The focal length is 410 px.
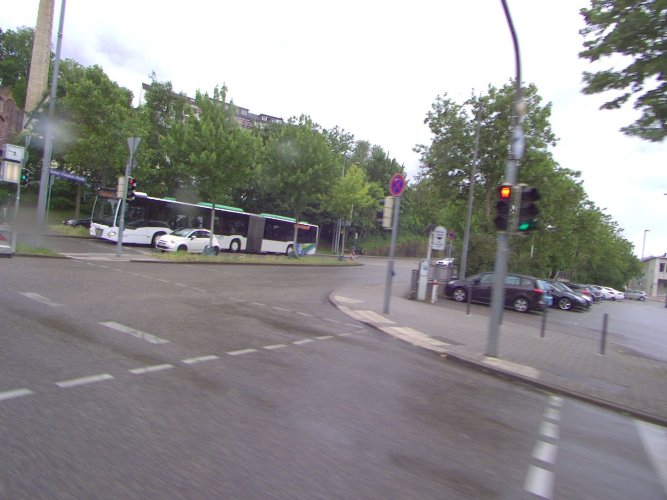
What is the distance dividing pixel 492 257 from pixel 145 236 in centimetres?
1951

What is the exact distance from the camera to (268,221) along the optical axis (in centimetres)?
3186

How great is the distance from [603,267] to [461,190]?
40.4 meters

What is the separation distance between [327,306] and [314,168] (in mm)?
16578

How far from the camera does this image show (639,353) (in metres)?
11.2

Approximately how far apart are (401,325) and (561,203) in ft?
83.4

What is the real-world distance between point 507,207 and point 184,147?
1650 cm

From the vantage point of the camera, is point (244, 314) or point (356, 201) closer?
point (244, 314)

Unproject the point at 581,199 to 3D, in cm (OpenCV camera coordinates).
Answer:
(1737, -339, 2825)

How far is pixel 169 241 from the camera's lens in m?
22.0

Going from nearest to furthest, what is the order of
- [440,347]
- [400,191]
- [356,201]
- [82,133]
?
[440,347], [400,191], [82,133], [356,201]

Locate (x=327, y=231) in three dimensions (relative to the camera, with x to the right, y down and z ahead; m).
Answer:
(-0.96, -3.02, 69.33)

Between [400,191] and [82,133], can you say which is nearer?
[400,191]

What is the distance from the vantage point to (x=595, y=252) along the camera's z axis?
47144mm

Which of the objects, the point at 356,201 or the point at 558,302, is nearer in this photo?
the point at 558,302

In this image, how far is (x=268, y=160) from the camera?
1027 inches

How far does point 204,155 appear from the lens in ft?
62.4

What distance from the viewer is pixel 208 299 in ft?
34.1

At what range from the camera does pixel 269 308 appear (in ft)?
33.5

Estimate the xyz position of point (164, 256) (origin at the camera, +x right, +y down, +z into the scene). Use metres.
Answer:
(-7.63, 0.28, 18.96)

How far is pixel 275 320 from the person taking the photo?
866cm

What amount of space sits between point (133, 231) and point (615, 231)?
5713 centimetres

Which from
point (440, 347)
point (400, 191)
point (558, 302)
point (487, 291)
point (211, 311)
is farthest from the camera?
point (558, 302)
